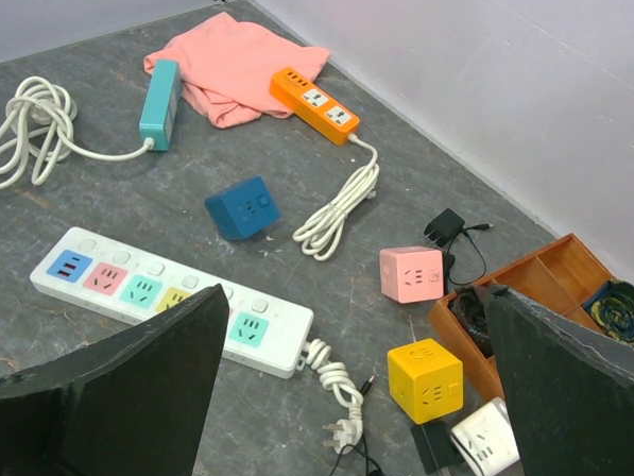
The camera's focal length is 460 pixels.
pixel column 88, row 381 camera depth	7.8 cm
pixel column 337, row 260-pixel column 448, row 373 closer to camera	pixel column 448, row 373
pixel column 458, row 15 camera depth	66.6 cm
